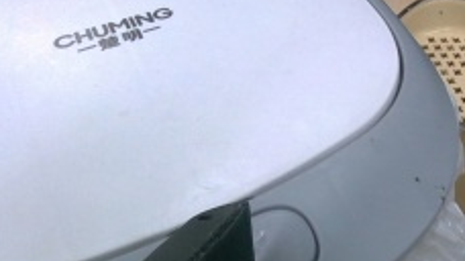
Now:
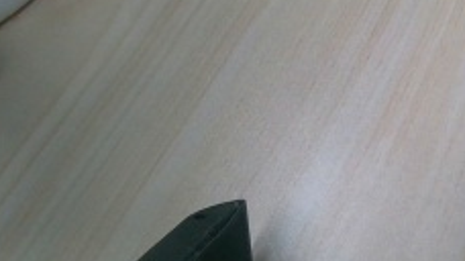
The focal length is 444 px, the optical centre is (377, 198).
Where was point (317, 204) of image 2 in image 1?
out of view
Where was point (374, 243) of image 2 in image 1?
out of view
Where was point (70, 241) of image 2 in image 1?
out of view
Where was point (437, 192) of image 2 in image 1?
out of view
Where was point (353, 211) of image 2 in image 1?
out of view
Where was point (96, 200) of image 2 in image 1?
out of view
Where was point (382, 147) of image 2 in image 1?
out of view
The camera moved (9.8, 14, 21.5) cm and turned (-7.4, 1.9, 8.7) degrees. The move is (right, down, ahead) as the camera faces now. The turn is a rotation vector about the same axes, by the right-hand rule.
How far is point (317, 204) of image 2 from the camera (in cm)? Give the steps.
In image 1: out of view, so can't triangulate
Depth by eye ~ 11.2 cm
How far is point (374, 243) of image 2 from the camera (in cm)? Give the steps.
In image 1: out of view, so can't triangulate
Depth by eye ~ 10.8 cm
